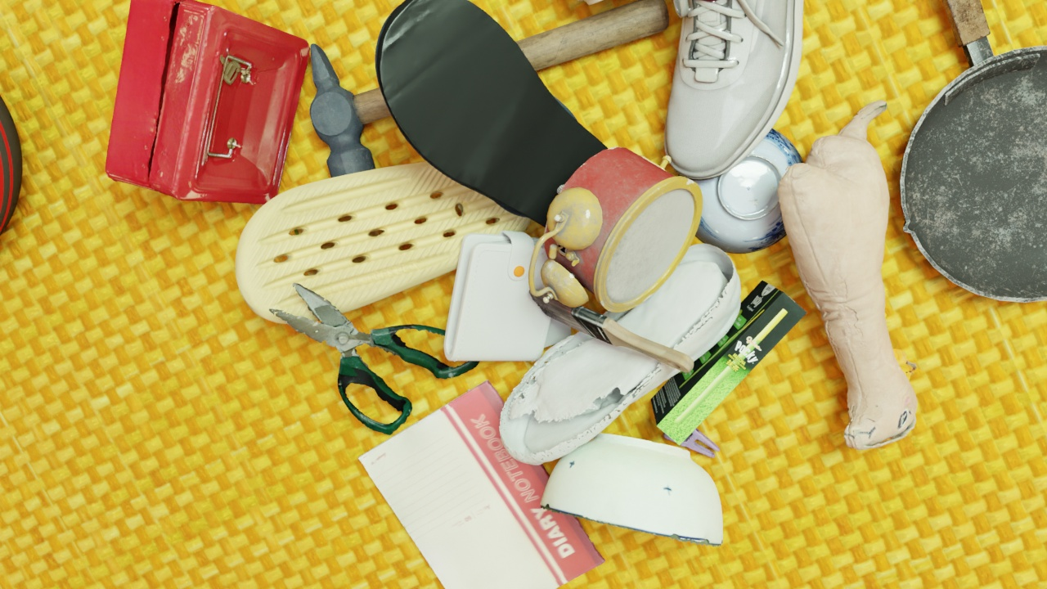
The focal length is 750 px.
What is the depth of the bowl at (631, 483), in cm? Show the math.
Opposite edges: (548, 478), (723, 517)
Actual span parallel to the image plane: about 15.2 cm
Apparent span = sqrt((723 - 548)^2 + (517 - 478)^2) = 179 px
Depth = focal length * actual span / apparent span = 750 * 15.2 / 179 = 63.7 cm
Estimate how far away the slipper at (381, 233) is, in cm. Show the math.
Opposite edges: (243, 297), (528, 220)
Actual span parallel to the image plane: about 26.0 cm
Apparent span = sqrt((528 - 243)^2 + (297 - 220)^2) = 295 px
Depth = focal length * actual span / apparent span = 750 * 26.0 / 295 = 66.1 cm
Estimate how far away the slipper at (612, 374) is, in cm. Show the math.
Opposite edges: (503, 444), (735, 265)
Actual span parallel to the image plane: about 25.2 cm
Apparent span = sqrt((735 - 503)^2 + (444 - 265)^2) = 293 px
Depth = focal length * actual span / apparent span = 750 * 25.2 / 293 = 64.5 cm
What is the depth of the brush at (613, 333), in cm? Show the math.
Opposite edges: (532, 296), (692, 368)
Actual span parallel to the image plane: about 14.1 cm
Apparent span = sqrt((692 - 532)^2 + (368 - 296)^2) = 175 px
Depth = focal length * actual span / apparent span = 750 * 14.1 / 175 = 60.4 cm
